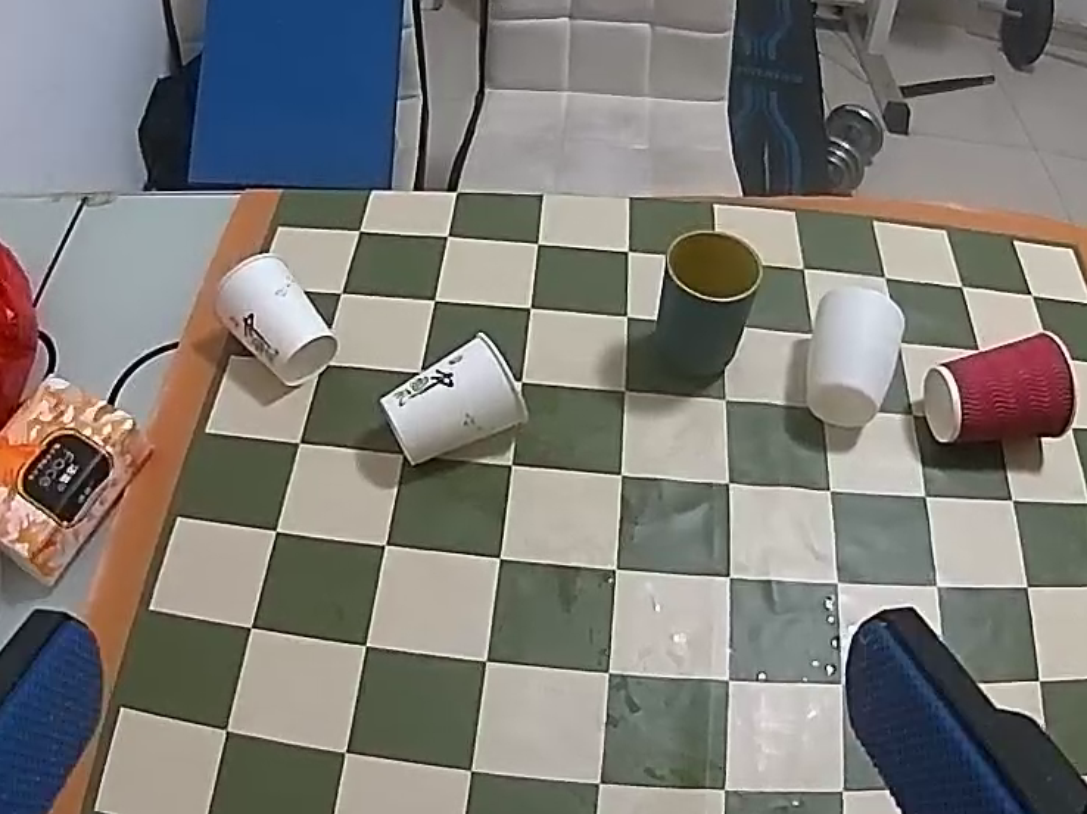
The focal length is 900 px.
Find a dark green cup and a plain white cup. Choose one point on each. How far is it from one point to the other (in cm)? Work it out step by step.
Dark green cup: pixel (715, 271), depth ≈ 66.0 cm
Plain white cup: pixel (853, 330), depth ≈ 63.5 cm
Difference across the image ≈ 11.3 cm
Depth difference = 66.0 - 63.5 = 2.5 cm
Total distance = √(difference across the image² + depth difference²) = √(11.3² + 2.5²) = 11.6 cm
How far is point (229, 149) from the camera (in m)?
1.218
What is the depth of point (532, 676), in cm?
55.2
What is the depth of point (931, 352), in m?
0.700
